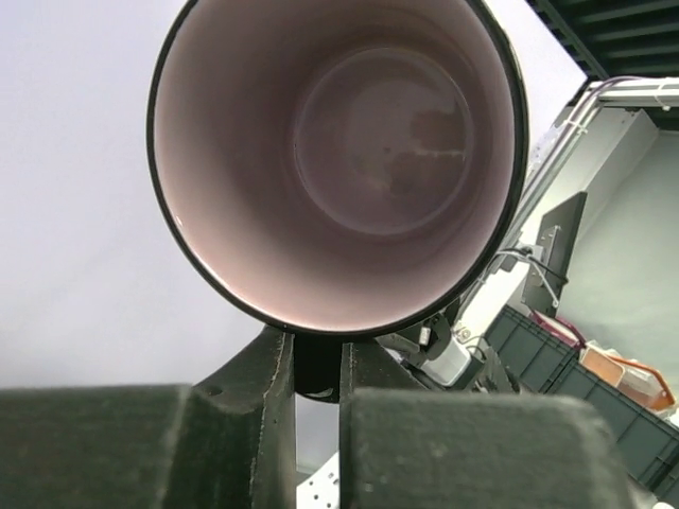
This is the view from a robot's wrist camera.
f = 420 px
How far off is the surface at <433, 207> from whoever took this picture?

Looks like 15.9 centimeters.

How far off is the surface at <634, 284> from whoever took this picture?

Looks like 243.7 centimeters.

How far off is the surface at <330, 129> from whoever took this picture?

Looks like 16.4 centimeters.

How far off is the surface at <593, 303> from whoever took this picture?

Looks like 254.8 centimeters.

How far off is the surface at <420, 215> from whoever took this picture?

Looks like 16.1 centimeters.

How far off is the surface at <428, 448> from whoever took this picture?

Looks like 3.1 centimeters.

